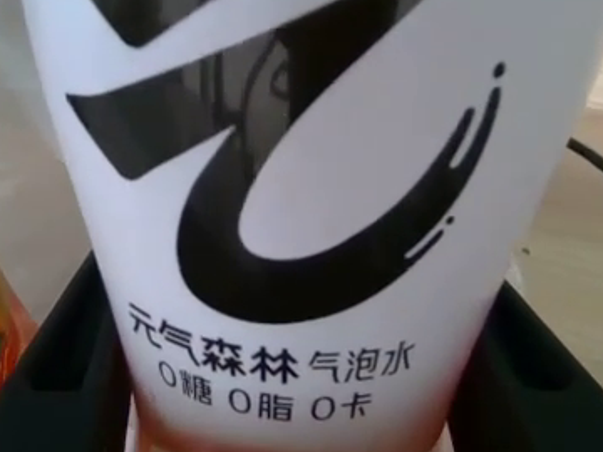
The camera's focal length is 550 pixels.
Let me know the depth of the white bottle seen at (292, 200).
Answer: 0.058 meters
Which is nearer to us in this shot, the surface at (515, 310) or the surface at (220, 94)?
Answer: the surface at (220, 94)
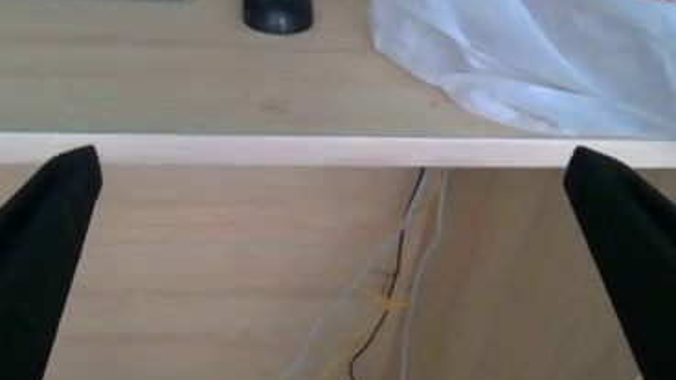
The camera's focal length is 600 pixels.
Let me know the depth of the counter seen at (76, 50).
Answer: 0.367 meters
Which is nearer to us in this shot, the surface at (405, 342) or the surface at (112, 195)?
Answer: the surface at (112, 195)
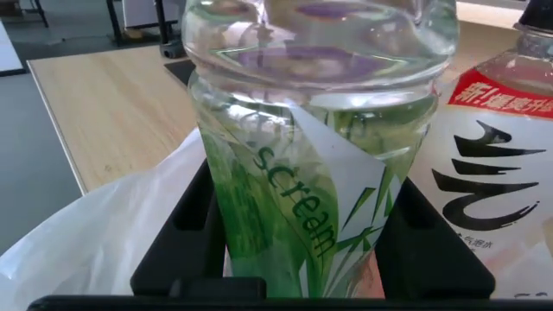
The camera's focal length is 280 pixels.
Let me know the depth of the surface at (530, 27).
Answer: 0.102 meters
Which is nearer to us in this shot, the surface at (77, 282) or the surface at (86, 60)?
Answer: the surface at (77, 282)
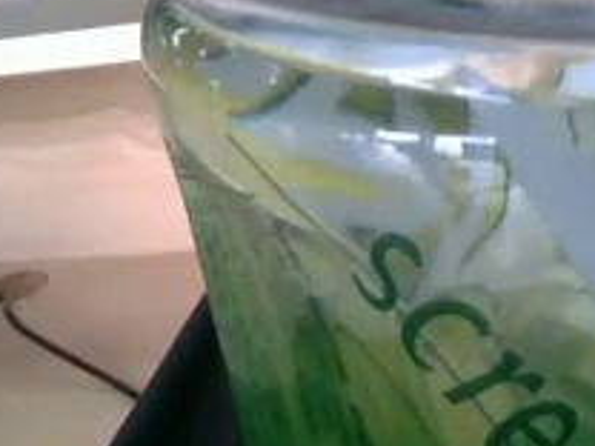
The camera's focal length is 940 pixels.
Let me know the depth of the surface at (52, 433).
Answer: 0.487 meters
Which is nearer to us in this shot, the surface at (330, 418) or the surface at (21, 130)?
Answer: the surface at (330, 418)
